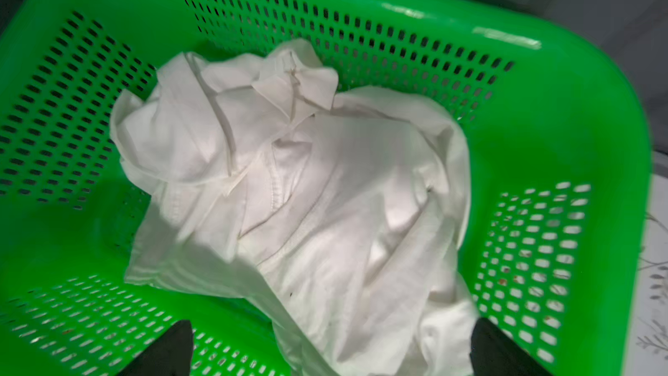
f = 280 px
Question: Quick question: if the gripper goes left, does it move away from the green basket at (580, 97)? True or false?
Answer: True

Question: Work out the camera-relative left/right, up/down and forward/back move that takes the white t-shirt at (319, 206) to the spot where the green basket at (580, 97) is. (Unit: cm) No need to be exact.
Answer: Right by 14 cm; up by 6 cm; back by 4 cm

